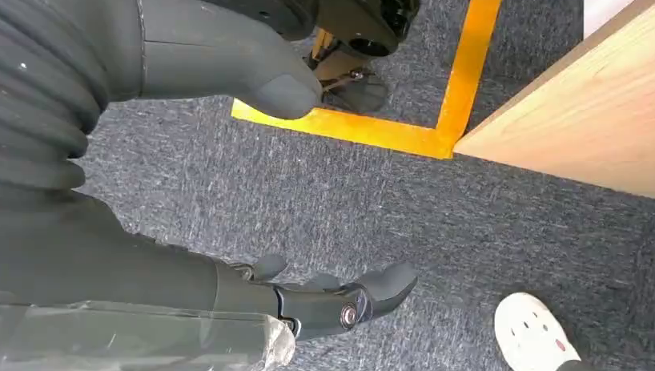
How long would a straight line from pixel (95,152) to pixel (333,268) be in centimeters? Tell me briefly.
Best guess: 66.4 centimeters.
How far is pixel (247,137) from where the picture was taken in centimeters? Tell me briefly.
Somewhere near 81.6 centimeters.
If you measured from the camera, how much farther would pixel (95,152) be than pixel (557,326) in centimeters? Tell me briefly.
About 19.1 centimeters further away.
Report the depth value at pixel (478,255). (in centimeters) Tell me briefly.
Around 73.9 centimeters.
